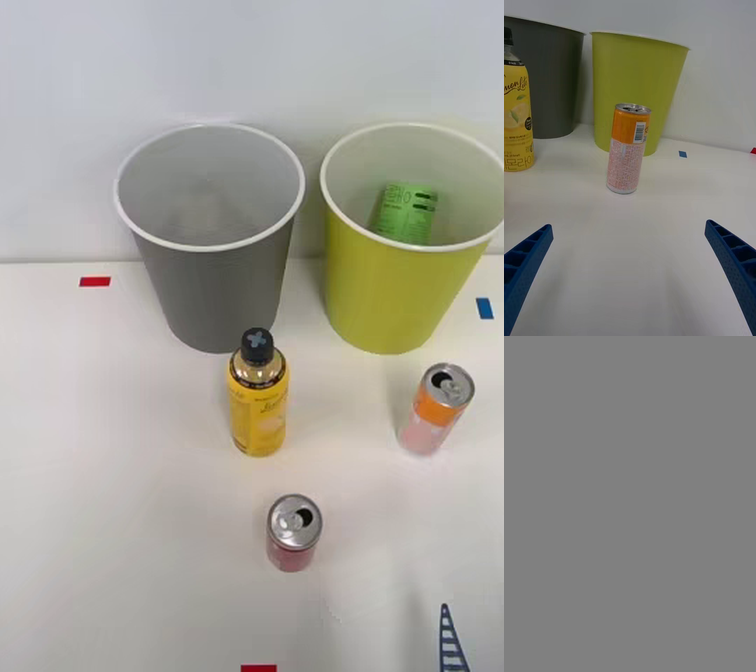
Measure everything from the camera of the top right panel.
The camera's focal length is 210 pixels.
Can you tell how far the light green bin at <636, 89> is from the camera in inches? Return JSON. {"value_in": 15.2}
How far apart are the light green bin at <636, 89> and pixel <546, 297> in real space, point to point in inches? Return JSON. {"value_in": 13.5}
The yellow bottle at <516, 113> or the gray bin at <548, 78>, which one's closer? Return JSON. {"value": "yellow bottle"}
